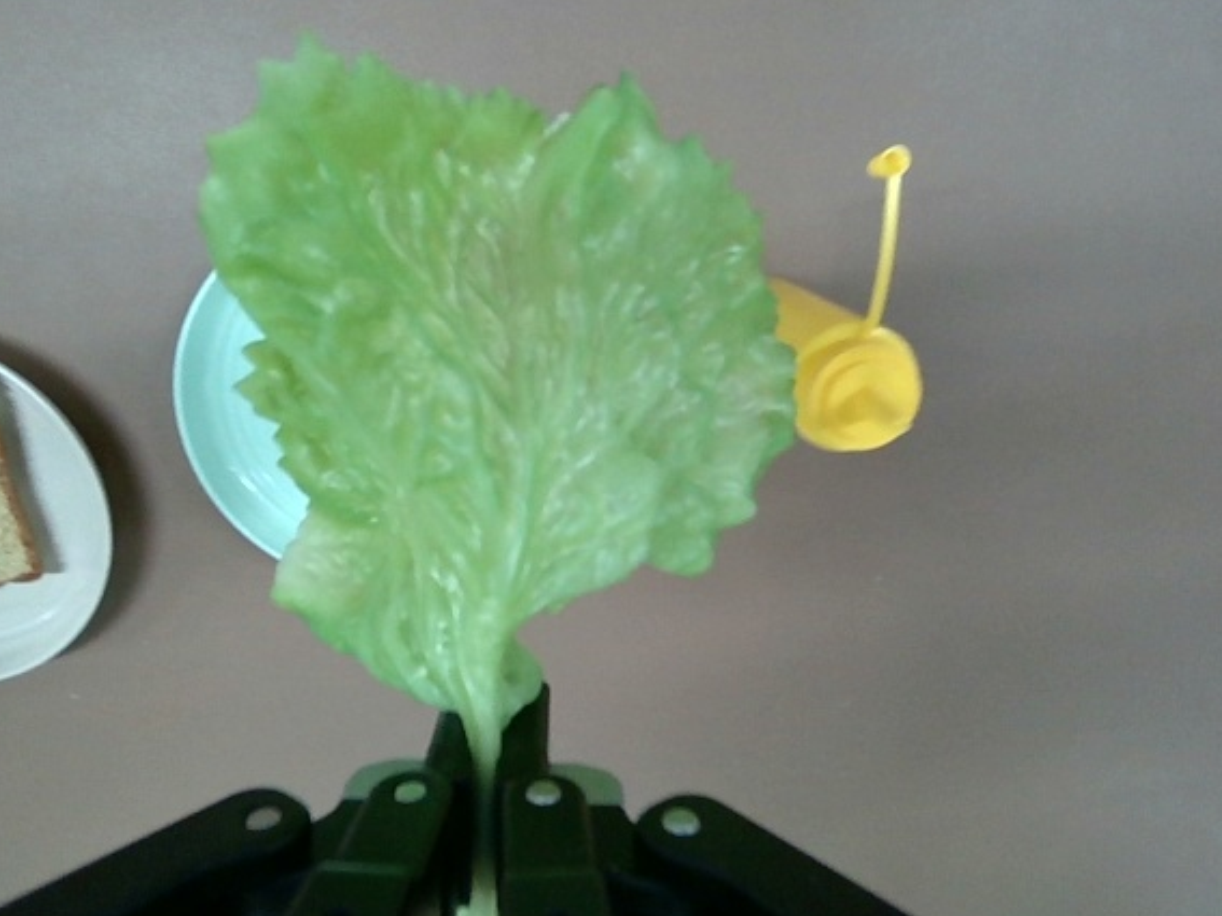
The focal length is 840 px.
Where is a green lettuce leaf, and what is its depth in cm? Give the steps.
Location: (520, 376)
Endpoints: (273, 420), (775, 323)
Size in the image = sqrt((775 - 273)^2 + (420 - 323)^2) = 511 px
Physical size: about 9.5 cm
Depth = focal length * physical size / size in the image = 840 * 9.5 / 511 = 15.6 cm
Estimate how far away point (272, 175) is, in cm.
14.3
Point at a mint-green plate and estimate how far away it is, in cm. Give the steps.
Location: (229, 440)
Endpoints: (196, 297), (265, 552)
Size in the image = sqrt((265 - 196)^2 + (552 - 297)^2) = 264 px
Physical size: about 13.4 cm
Depth = focal length * physical size / size in the image = 840 * 13.4 / 264 = 42.6 cm
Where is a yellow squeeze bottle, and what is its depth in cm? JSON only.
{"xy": [856, 369], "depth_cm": 28.3}
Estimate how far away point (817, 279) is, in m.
0.424
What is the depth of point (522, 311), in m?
0.148
